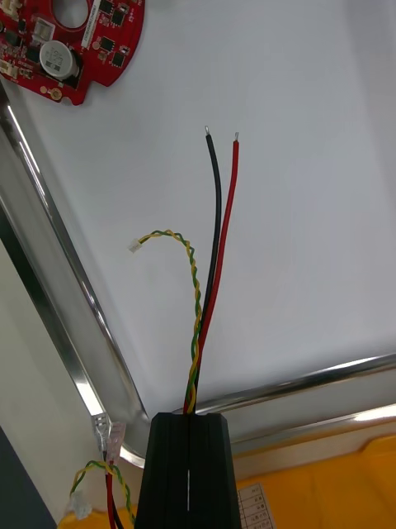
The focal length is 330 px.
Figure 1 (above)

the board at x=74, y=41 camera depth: 171 mm
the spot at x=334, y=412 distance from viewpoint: 192 mm
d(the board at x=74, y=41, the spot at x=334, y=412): 254 mm
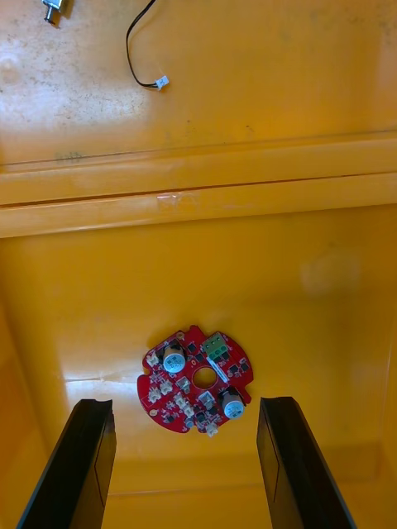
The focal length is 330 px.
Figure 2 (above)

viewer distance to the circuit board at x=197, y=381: 258 mm
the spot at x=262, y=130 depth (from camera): 209 mm
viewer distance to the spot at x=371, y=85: 200 mm
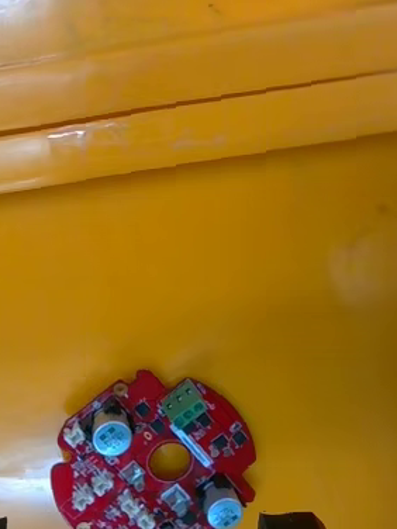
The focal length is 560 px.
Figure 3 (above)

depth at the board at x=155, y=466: 246 mm
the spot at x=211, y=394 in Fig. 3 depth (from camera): 242 mm
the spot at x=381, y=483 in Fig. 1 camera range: 198 mm
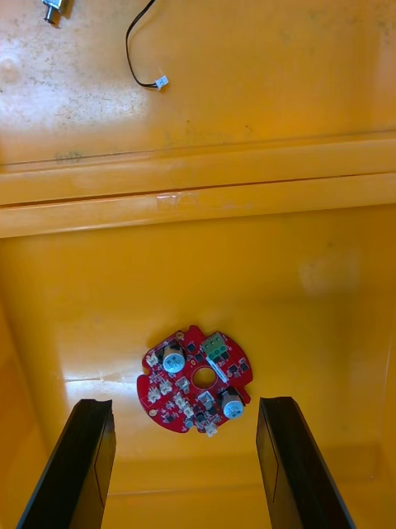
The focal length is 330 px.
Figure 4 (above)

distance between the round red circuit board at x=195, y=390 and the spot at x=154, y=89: 218 mm
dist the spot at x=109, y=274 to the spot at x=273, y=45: 184 mm
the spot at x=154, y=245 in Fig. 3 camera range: 222 mm
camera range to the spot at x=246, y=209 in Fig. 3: 221 mm
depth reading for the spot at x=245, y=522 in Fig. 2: 292 mm
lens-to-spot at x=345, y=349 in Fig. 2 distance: 258 mm
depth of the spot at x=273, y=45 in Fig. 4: 194 mm
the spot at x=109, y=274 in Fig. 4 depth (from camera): 239 mm
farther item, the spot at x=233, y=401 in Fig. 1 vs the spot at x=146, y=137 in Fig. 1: the spot at x=233, y=401 in Fig. 1
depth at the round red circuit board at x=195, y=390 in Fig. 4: 256 mm
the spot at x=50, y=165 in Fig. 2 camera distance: 216 mm
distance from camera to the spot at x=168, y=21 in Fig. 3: 197 mm
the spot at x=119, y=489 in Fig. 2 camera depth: 307 mm
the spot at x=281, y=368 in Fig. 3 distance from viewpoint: 245 mm
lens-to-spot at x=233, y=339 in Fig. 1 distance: 213 mm
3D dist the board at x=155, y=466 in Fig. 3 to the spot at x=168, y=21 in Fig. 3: 184 mm
